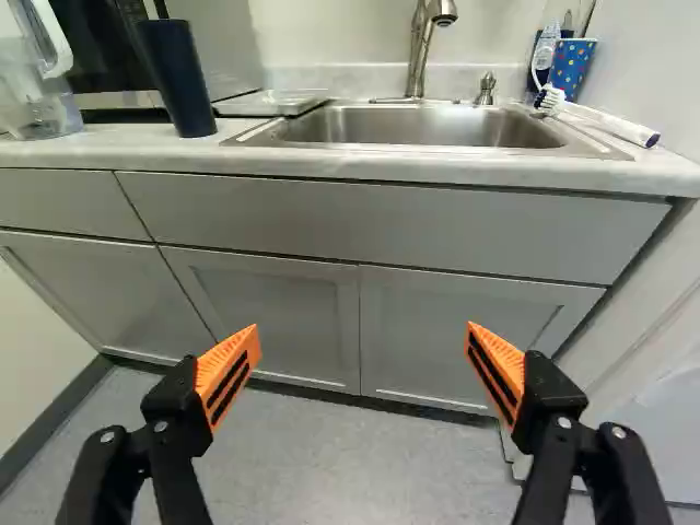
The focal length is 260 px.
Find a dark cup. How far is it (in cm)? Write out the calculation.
Location: (178, 77)
Edges: (156, 83), (202, 71)
Size in the image = √((202 − 156)² + (83 − 71)²) = 48 px
True size ≈ 7.6 cm
Distance = focal length × true size / size in the image = 260 × 7.6 / 48 = 41.2 cm
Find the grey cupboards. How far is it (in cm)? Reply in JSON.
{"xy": [264, 317], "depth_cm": 69.0}
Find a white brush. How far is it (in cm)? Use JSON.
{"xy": [602, 121], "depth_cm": 47.9}
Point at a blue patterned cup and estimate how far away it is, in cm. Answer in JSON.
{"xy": [573, 68], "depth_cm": 59.6}
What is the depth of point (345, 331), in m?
0.671
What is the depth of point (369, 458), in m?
0.808
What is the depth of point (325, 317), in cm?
64.6
